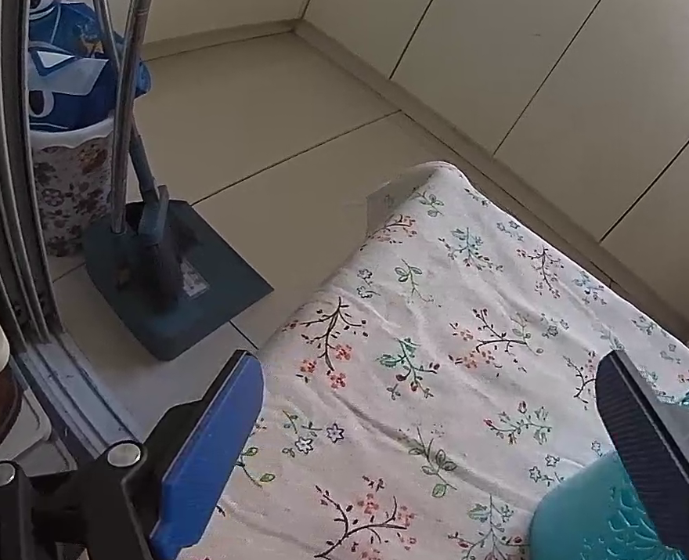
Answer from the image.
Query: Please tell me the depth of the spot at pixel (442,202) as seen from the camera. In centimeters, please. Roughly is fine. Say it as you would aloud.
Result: Thirty-nine centimetres.
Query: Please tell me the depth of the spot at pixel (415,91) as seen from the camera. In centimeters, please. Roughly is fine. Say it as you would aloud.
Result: One hundred twenty-six centimetres.
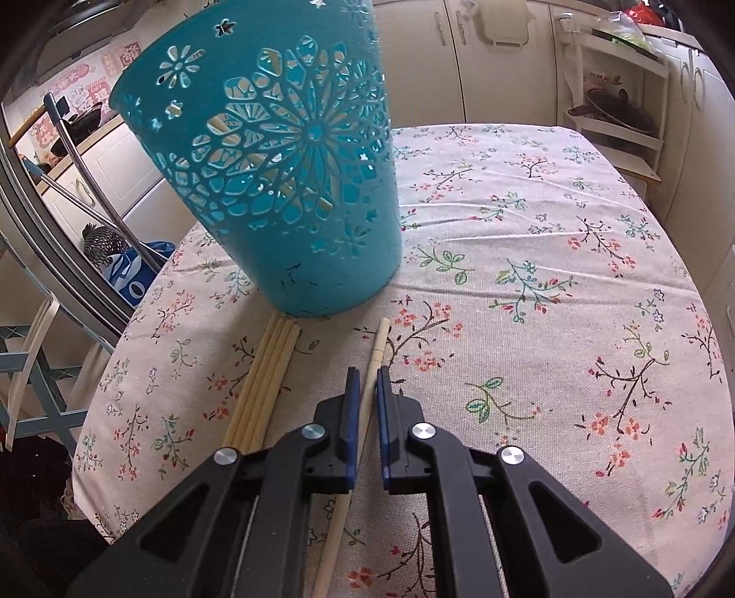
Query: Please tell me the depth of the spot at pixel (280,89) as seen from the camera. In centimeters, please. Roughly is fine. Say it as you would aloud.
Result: Seven centimetres.
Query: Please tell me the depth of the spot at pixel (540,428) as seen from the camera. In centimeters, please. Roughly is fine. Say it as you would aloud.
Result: Ten centimetres.
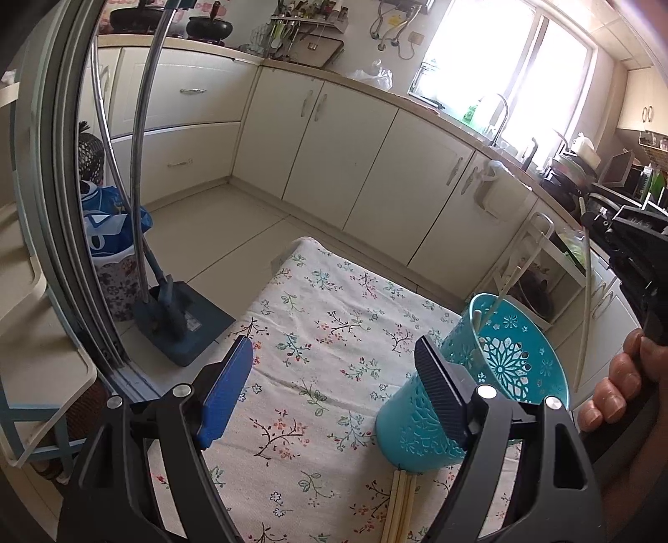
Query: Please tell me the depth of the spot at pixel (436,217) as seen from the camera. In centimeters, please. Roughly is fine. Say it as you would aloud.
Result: One hundred eight centimetres.
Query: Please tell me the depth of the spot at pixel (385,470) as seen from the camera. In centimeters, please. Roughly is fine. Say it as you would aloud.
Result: Nineteen centimetres.
